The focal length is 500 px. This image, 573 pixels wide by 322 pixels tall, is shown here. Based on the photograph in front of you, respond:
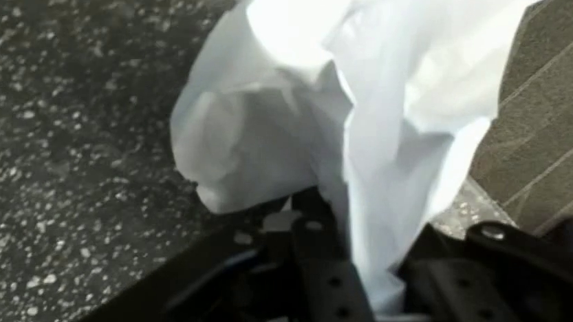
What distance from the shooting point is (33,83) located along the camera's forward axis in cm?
16.8

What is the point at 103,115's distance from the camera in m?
0.176

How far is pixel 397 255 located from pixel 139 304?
61 millimetres

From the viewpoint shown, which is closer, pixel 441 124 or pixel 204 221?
pixel 441 124

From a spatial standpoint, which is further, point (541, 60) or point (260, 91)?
point (541, 60)

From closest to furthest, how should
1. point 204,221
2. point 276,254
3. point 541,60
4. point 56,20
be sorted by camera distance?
point 276,254, point 56,20, point 204,221, point 541,60

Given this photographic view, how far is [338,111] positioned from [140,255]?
10.7 cm

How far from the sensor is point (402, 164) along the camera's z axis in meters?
0.129

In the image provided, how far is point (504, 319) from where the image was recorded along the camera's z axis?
0.304ft

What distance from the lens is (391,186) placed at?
129mm

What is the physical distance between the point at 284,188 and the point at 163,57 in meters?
0.063

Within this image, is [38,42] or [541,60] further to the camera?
[541,60]

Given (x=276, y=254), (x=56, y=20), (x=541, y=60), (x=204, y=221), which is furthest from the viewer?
(x=541, y=60)

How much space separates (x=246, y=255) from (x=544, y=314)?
66mm

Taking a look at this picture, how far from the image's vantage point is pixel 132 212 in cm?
18.7

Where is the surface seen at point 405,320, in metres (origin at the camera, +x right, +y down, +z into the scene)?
(0.022, 0.030, 0.101)

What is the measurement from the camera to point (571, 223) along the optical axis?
4.055 ft

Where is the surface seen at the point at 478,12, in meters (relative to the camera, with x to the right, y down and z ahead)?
(0.047, -0.037, 0.130)

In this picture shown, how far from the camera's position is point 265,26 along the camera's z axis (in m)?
0.126

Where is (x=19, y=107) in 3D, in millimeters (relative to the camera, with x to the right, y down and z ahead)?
(-95, -19, 171)

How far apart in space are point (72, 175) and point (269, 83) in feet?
0.309

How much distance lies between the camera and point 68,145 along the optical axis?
0.178m

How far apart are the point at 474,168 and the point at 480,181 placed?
38 millimetres
